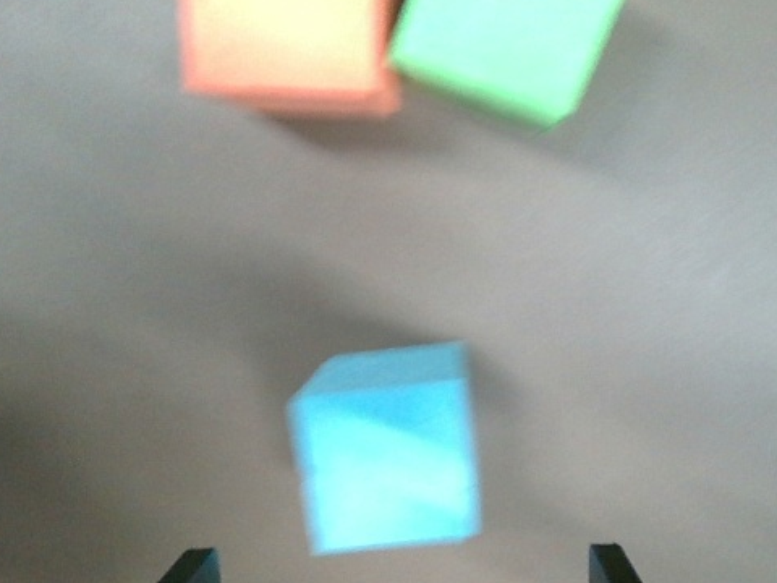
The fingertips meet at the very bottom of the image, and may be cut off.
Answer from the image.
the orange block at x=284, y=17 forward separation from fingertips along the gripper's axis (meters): 0.049
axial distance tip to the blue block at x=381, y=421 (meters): 0.041
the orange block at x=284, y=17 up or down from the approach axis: up
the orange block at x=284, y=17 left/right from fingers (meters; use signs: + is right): -0.040
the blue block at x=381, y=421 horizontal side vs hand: left
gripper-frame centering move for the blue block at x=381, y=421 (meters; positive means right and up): [-0.010, 0.025]
